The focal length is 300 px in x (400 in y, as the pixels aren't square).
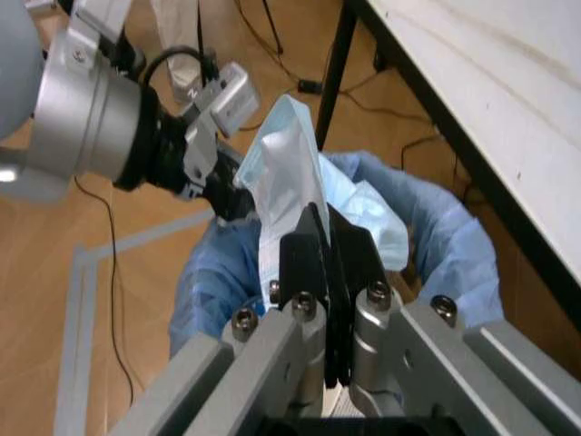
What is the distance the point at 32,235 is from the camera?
1.243 metres

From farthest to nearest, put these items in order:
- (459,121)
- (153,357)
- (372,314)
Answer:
(153,357) → (459,121) → (372,314)

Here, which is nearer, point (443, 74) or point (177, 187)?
point (177, 187)

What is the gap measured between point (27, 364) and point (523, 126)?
1.443m

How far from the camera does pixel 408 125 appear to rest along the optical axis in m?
1.464

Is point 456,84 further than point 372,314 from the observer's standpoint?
Yes

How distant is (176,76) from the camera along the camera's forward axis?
1.584 metres

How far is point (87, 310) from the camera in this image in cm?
110.0

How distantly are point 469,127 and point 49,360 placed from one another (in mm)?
1329

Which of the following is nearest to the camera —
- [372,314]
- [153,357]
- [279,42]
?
[372,314]

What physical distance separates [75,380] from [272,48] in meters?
1.559

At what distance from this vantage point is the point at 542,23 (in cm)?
45.4

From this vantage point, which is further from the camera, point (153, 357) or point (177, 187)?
point (153, 357)

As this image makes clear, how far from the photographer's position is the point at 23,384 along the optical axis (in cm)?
99.3

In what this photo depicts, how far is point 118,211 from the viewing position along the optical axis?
1.299m

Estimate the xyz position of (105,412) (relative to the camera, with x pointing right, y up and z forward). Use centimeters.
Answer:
(-58.8, -47.6, 95.4)

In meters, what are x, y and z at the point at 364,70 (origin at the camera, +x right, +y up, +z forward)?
(0.450, 0.635, 1.669)

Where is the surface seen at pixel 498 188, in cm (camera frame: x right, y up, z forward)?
(25.6, 2.7, 34.8)

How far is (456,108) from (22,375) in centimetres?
138.6

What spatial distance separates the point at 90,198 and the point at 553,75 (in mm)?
1562

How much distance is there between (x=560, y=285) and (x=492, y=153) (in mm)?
128

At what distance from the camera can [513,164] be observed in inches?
13.10

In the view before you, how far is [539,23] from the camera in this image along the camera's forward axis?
0.455 meters
